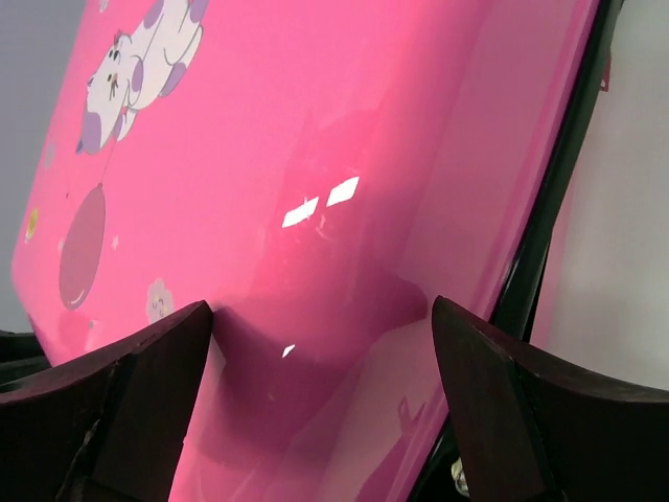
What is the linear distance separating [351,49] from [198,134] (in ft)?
0.285

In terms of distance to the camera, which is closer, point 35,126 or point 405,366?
point 405,366

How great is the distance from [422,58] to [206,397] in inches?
5.15

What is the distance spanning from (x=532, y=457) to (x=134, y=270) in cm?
18.4

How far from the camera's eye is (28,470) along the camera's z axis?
0.206ft

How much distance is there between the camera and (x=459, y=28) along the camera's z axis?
124mm

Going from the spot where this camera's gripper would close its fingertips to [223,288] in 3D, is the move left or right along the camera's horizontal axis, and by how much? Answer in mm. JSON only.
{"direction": "left", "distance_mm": 36}

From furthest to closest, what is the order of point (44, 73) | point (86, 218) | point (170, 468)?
point (44, 73) → point (86, 218) → point (170, 468)

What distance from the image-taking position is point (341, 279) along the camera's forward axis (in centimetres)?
12.6

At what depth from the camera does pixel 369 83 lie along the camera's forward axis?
0.128 metres

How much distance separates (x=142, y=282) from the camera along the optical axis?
0.190 metres

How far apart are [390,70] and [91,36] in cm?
29.3

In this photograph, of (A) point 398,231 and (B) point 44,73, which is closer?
(A) point 398,231

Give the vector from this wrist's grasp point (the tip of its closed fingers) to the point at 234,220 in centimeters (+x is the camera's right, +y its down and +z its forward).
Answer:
(-3.3, -3.2, 0.7)

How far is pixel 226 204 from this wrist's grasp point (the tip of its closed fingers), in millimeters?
56

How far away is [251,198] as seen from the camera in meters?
0.153

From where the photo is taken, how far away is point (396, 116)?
0.411ft

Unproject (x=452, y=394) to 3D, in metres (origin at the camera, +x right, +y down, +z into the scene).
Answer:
(0.036, 0.043, 0.127)

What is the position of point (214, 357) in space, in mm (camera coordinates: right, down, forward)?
(-43, 36, 144)

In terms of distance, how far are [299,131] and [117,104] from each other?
0.559 ft

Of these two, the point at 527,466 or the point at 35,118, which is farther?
the point at 35,118

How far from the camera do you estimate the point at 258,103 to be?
0.162 metres

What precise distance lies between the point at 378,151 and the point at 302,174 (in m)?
0.028

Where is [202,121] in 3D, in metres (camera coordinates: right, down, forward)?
(-0.061, -0.060, 0.187)

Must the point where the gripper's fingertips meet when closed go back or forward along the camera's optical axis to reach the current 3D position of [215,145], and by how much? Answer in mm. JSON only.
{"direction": "forward", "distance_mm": 27}

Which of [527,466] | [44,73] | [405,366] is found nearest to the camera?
[527,466]

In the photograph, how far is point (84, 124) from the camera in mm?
284
